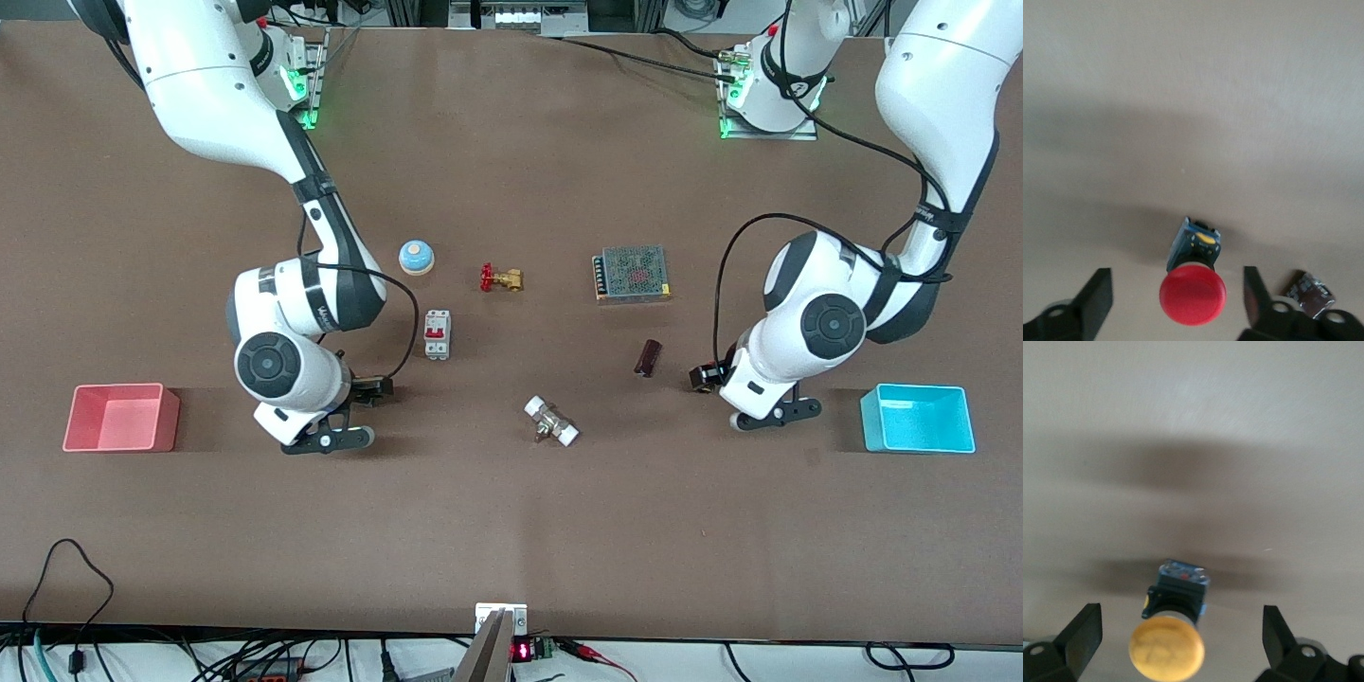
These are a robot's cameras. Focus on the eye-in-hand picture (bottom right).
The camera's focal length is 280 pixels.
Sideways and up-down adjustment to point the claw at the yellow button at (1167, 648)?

left 0.7 cm, down 0.5 cm

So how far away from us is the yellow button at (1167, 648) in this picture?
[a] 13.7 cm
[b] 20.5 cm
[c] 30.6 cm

a

